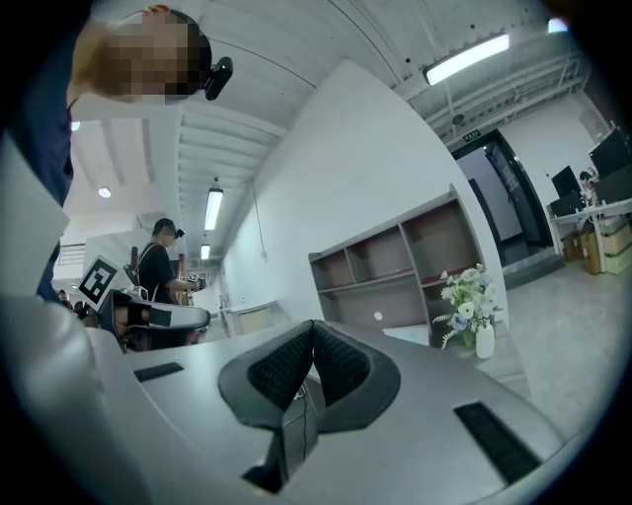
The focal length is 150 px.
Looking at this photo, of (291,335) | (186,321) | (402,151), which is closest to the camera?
(291,335)

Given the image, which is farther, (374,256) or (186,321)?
(374,256)

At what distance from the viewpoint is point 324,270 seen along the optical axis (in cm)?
76.6

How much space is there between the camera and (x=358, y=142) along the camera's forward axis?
2.069 feet

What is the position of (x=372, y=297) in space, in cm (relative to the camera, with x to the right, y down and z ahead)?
(22.5, 19.4, 56.8)

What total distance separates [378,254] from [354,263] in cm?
11.0

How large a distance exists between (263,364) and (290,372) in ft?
0.09

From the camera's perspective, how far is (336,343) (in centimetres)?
8.3

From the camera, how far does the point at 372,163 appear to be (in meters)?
0.59

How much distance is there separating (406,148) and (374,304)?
0.66 m

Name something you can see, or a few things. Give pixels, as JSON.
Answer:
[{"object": "vase", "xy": [485, 341]}]

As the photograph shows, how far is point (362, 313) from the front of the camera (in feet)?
1.95

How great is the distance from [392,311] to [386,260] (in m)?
0.20

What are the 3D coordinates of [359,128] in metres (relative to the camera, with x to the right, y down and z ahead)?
(0.217, -0.615, 0.621)

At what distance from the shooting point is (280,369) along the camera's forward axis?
70 millimetres

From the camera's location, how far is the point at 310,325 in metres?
0.10

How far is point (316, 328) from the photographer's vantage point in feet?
0.33
